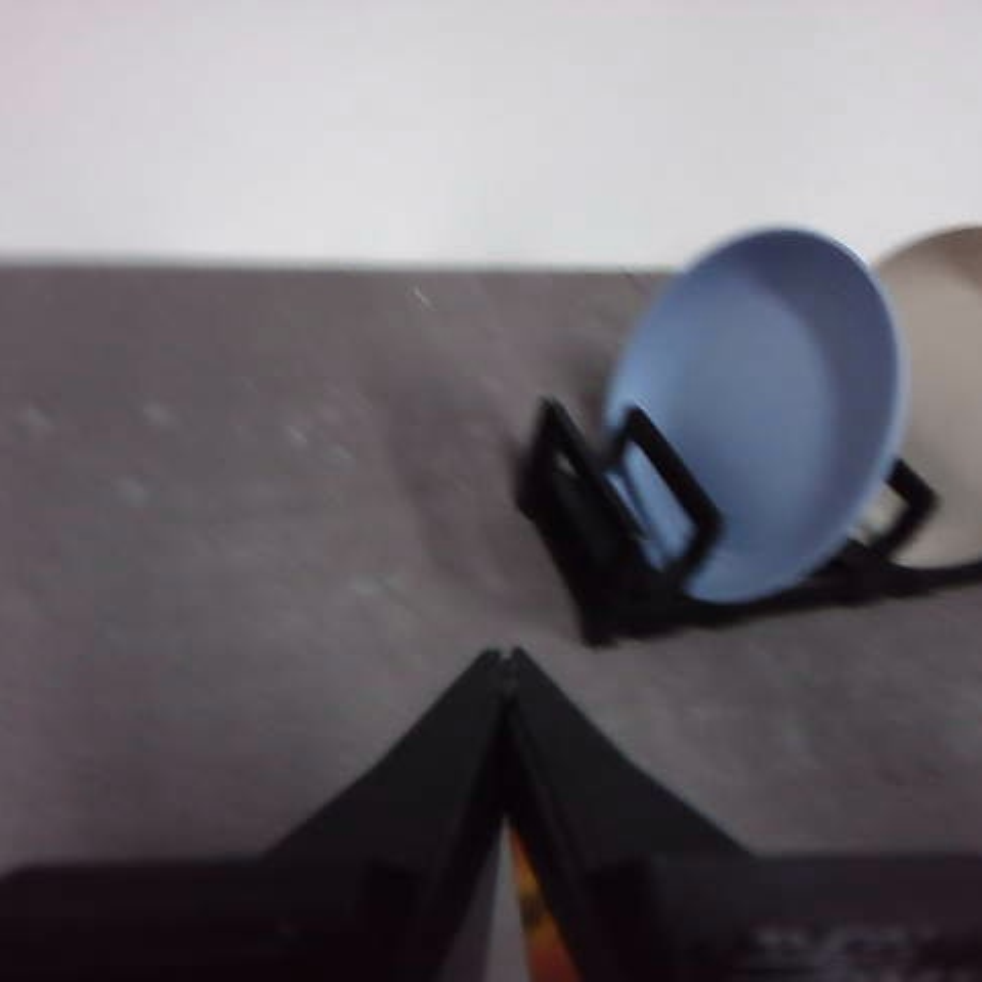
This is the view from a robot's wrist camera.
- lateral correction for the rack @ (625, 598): right
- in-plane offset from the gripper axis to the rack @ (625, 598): 61 millimeters to the right / 144 millimeters down
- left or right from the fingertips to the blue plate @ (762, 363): right
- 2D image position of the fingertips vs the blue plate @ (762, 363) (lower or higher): lower
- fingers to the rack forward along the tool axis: 316 millimeters
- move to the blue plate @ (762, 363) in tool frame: 143 millimeters to the right / 42 millimeters down / 403 millimeters forward
